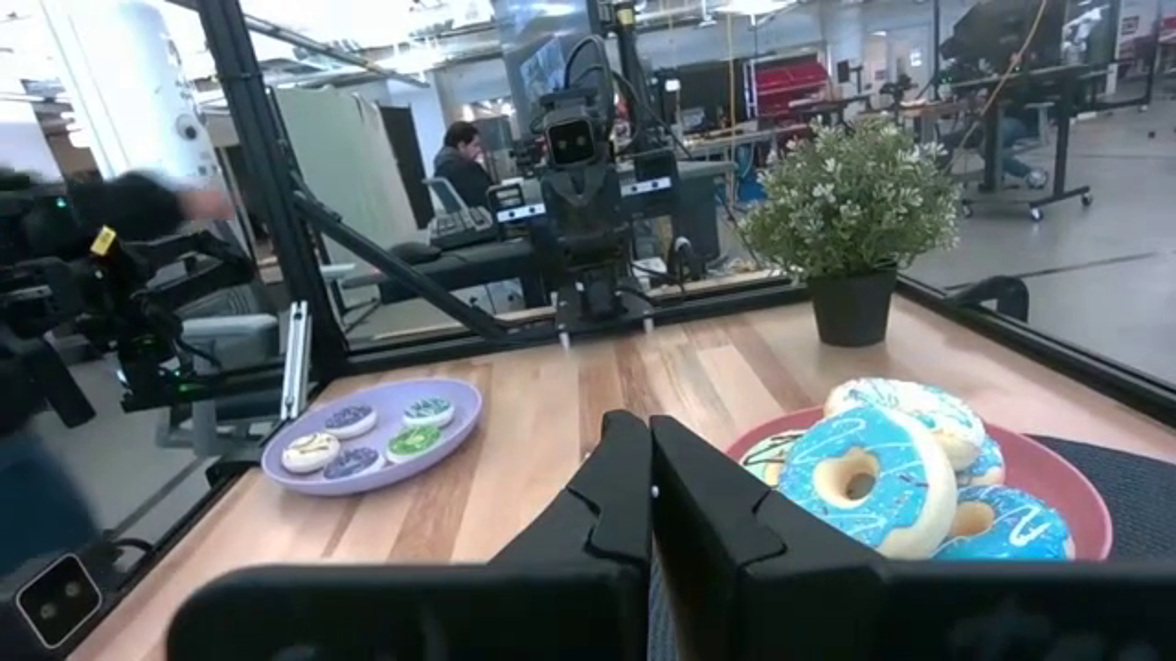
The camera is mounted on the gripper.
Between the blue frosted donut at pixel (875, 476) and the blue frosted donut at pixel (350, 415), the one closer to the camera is the blue frosted donut at pixel (875, 476).
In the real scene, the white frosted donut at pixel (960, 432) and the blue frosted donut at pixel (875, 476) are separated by six centimetres, point to point.
